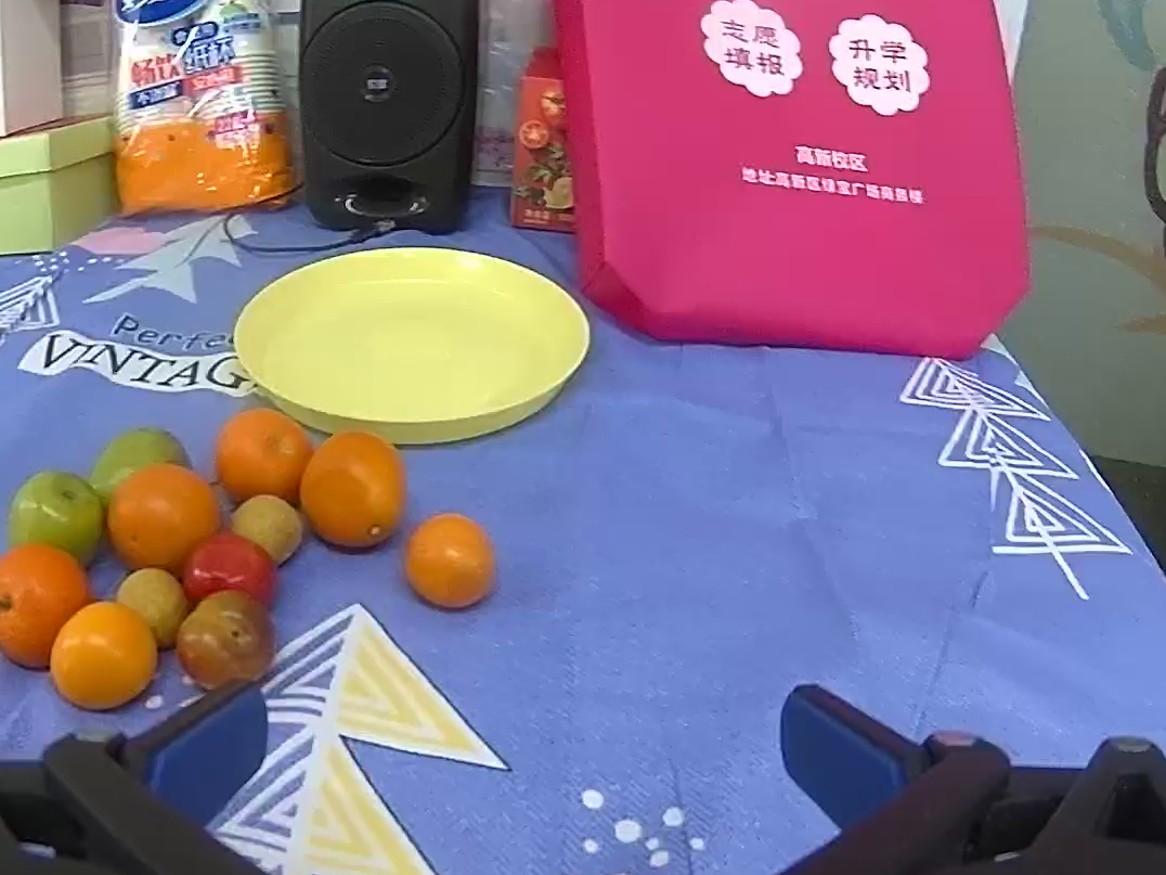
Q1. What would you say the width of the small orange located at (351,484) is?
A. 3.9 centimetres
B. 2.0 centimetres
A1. A

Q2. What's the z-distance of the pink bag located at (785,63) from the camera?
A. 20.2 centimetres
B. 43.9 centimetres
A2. B

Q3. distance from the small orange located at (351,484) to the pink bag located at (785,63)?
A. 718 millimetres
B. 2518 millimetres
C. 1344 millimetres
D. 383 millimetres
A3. D

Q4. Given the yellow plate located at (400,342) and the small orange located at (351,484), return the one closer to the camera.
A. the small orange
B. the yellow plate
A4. A

